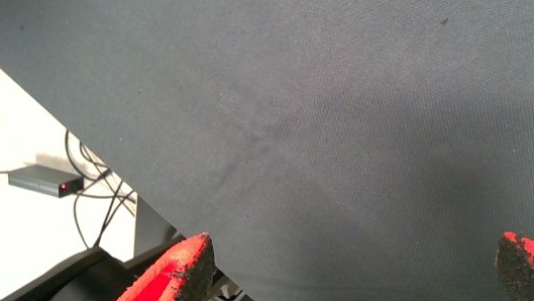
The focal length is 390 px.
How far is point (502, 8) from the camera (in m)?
0.142
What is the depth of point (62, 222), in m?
1.604
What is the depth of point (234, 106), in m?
0.175
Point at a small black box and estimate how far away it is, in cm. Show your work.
Pixel: (41, 182)
Endpoints: (41, 193), (48, 166)
Size in the image = √((48 − 41)² + (193 − 166)²) = 28 px
Physical size ≈ 11.5 cm
Distance from the camera = focal length × physical size ÷ size in the image = 390 × 11.5 ÷ 28 = 160.2 cm
